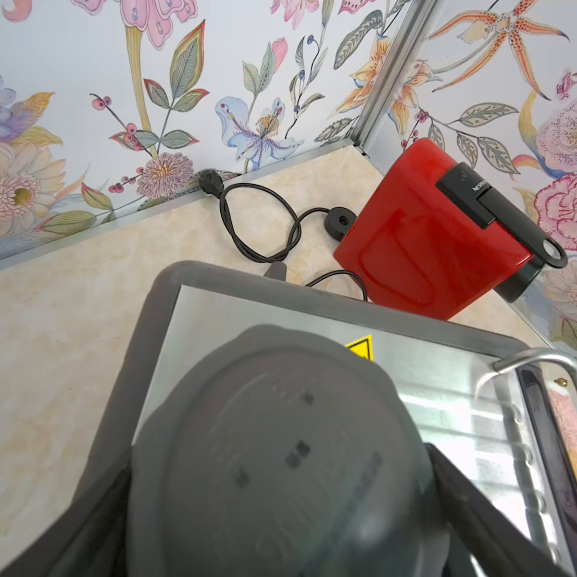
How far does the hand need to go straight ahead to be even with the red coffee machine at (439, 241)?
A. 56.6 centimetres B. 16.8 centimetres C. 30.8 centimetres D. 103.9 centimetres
C

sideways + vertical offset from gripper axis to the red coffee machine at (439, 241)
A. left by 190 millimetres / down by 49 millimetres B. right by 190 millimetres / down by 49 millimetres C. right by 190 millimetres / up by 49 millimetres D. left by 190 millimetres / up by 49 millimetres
B

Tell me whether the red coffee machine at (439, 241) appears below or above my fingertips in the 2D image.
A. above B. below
A

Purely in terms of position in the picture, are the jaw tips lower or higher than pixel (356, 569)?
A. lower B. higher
B

